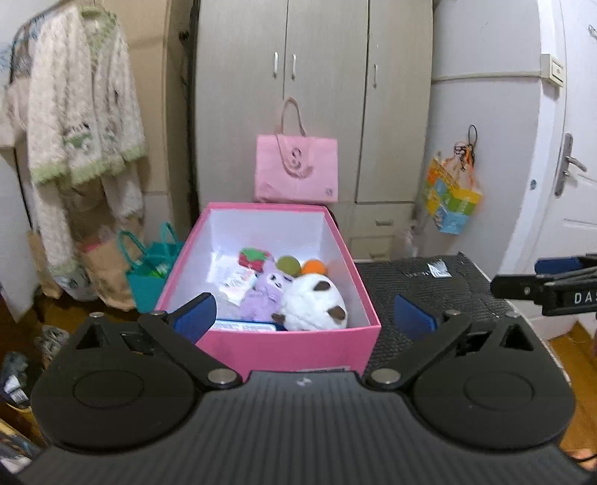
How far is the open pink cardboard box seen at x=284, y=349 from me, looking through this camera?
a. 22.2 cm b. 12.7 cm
a

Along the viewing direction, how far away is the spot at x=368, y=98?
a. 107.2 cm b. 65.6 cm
a

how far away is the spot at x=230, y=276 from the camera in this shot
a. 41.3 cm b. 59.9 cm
a

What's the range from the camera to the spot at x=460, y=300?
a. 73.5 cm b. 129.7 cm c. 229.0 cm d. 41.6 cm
d

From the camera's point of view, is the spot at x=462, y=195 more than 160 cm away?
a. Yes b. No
b

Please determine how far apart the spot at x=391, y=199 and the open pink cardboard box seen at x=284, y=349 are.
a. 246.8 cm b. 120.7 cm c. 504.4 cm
b

